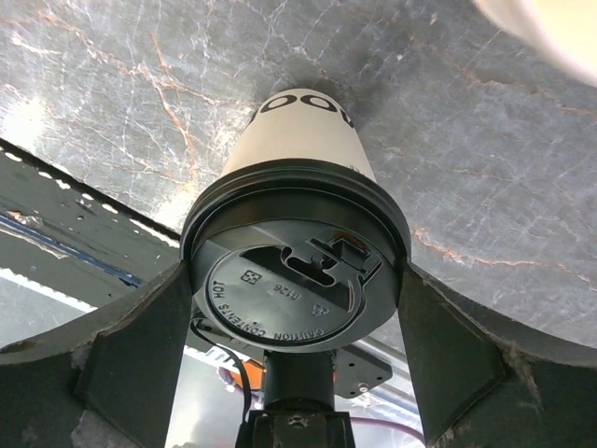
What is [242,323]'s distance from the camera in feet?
0.49

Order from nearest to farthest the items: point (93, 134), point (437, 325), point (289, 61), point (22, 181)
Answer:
point (437, 325)
point (289, 61)
point (93, 134)
point (22, 181)

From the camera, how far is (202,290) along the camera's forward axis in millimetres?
142

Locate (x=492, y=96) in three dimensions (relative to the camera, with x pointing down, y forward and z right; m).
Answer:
(-0.074, 0.234, 0.113)

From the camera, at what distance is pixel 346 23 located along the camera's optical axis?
211 millimetres

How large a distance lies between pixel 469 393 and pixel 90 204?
28.1cm

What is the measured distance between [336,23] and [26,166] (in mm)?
221

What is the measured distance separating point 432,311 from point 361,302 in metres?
0.04

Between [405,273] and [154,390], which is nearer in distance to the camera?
[154,390]

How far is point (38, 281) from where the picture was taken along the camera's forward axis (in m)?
0.34

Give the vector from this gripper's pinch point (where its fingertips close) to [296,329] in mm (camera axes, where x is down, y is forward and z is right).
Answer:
(22, 1, 0)

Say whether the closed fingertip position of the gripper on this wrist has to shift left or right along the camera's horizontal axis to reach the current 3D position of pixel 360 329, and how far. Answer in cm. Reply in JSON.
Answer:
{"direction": "right", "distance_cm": 2.4}

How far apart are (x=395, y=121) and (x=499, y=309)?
21.5 centimetres

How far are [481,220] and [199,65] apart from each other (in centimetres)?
21.9

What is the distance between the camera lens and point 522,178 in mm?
270

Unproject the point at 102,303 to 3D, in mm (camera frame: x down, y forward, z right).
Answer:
(70, 353, -173)

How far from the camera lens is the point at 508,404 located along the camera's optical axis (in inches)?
2.72

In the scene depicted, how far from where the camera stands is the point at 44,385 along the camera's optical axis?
60mm

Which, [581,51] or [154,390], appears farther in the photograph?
[154,390]

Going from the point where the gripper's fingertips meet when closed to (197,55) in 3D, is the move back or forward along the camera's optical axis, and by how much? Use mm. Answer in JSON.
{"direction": "forward", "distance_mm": 73}

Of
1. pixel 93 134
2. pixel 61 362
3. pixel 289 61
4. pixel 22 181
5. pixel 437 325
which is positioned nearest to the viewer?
pixel 61 362

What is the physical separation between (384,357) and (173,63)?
0.33 meters

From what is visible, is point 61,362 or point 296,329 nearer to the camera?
point 61,362

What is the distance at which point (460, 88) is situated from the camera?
23.1 centimetres

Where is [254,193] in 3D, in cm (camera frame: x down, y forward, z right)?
(-1.0, 13.1, -1.4)

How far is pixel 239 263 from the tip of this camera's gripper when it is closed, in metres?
0.02

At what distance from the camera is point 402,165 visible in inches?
10.43
